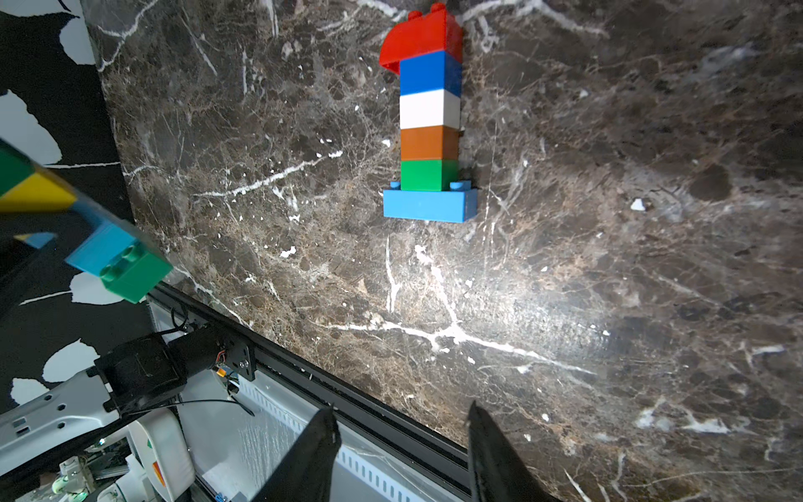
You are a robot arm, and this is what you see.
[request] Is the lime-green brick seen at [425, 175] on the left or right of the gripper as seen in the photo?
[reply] right
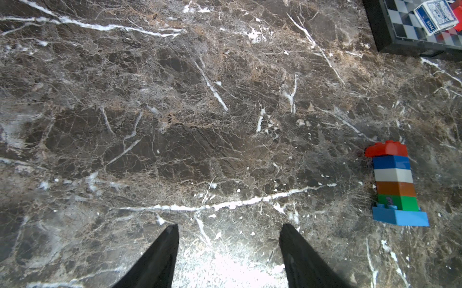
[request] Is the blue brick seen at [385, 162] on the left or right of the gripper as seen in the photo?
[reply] right
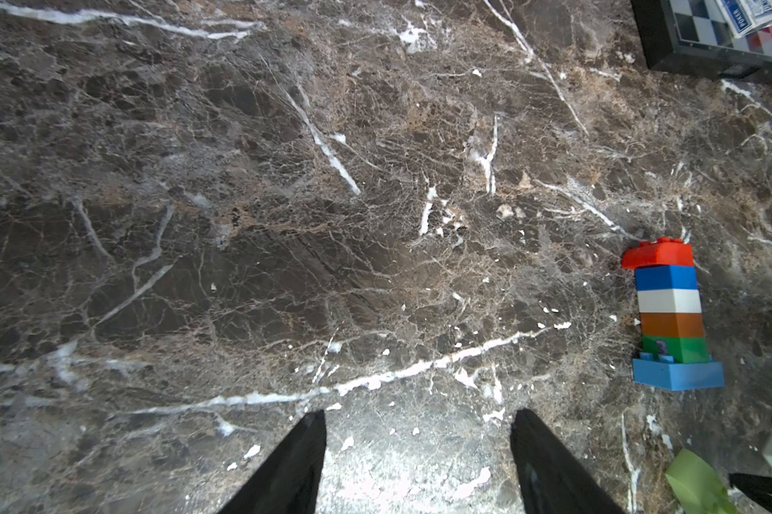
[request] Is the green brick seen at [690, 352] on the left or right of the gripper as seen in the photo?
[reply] right
